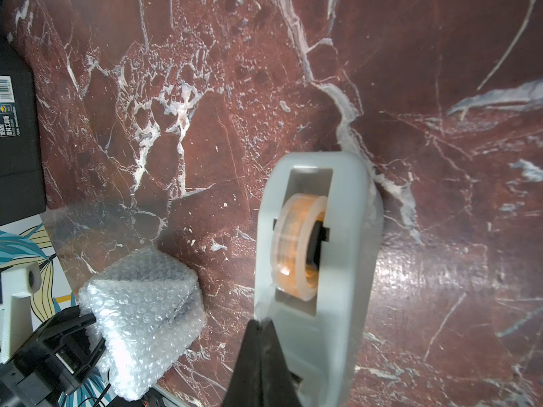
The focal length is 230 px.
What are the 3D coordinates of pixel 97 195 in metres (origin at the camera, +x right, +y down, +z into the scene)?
(-0.291, -0.013, 0.364)

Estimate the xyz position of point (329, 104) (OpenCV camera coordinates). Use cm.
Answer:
(3.7, -6.0, 15.1)

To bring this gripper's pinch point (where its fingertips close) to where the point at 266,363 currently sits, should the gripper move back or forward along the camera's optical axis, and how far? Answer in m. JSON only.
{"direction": "back", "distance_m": 0.025}

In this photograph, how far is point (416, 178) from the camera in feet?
0.46

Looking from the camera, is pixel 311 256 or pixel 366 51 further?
pixel 366 51

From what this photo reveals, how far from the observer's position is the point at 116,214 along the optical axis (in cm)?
34.7

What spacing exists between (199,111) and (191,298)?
0.649 ft

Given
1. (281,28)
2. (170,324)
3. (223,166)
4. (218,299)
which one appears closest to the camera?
(281,28)

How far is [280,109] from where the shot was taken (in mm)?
168

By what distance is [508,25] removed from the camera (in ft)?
0.35

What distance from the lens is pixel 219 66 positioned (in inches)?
7.16

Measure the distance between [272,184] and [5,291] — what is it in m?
0.31

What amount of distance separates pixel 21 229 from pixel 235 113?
2.554 feet

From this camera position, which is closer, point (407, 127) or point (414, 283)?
point (407, 127)

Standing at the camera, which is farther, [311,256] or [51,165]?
[51,165]

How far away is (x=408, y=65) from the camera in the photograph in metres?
0.13

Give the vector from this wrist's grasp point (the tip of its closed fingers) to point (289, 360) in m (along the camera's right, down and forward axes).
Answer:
(0.013, 0.019, 0.013)

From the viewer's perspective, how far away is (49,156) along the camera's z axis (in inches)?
16.61

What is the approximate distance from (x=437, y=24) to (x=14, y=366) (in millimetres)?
407

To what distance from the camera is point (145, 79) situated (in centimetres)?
22.8

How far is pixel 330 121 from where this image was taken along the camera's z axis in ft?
0.51

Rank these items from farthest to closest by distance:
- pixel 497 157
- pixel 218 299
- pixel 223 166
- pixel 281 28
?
pixel 218 299
pixel 223 166
pixel 281 28
pixel 497 157

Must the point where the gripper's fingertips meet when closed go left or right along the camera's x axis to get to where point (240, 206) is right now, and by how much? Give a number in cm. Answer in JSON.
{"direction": "left", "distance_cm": 2.5}

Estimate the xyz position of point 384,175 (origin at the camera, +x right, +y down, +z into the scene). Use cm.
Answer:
(7.0, -1.7, 14.8)

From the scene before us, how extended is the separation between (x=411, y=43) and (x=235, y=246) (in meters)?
0.20

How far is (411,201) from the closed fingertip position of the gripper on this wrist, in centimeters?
11.4

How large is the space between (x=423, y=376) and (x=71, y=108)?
0.50 m
